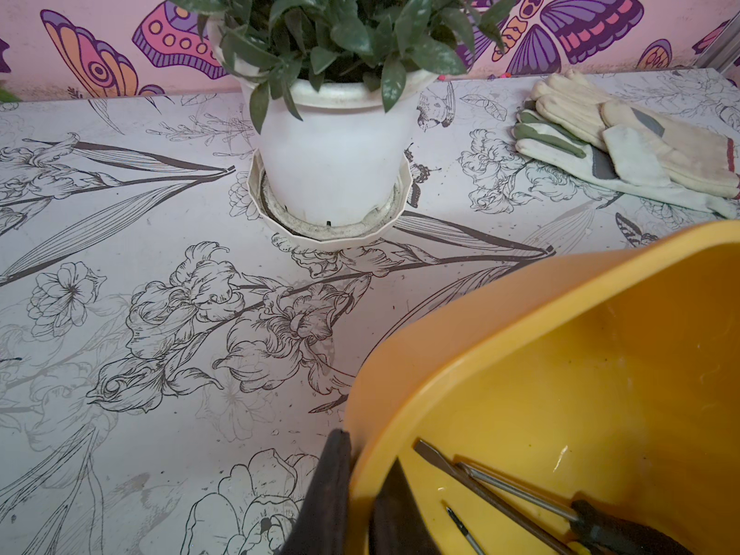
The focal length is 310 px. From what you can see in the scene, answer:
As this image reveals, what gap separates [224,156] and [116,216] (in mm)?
117

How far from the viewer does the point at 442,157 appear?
0.367m

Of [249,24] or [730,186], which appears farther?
[730,186]

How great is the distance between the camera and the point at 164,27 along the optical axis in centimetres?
35.4

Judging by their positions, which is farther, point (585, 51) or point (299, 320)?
point (585, 51)

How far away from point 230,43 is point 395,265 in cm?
19.6

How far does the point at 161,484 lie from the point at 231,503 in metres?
0.047

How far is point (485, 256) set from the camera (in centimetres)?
30.5

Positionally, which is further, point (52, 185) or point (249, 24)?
point (52, 185)

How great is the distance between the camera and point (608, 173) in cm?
36.5

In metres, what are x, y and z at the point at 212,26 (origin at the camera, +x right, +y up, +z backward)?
(-0.090, 0.134, -0.173)

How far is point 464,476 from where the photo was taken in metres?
0.146

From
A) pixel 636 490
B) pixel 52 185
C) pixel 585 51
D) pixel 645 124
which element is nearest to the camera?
pixel 636 490

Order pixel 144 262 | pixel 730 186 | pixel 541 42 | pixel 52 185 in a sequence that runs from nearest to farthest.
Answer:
1. pixel 144 262
2. pixel 52 185
3. pixel 730 186
4. pixel 541 42

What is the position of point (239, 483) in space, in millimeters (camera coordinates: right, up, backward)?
(-85, -126, -204)

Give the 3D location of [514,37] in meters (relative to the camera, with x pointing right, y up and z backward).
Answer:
(0.208, 0.325, -0.449)

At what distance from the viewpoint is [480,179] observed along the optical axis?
35.5 cm

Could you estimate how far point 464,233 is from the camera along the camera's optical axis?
12.45 inches

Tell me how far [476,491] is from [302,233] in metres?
0.226

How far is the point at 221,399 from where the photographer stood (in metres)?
0.226

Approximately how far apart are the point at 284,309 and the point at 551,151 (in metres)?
0.344

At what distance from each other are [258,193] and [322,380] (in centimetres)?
18.3

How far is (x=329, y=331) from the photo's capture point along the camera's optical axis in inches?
10.09
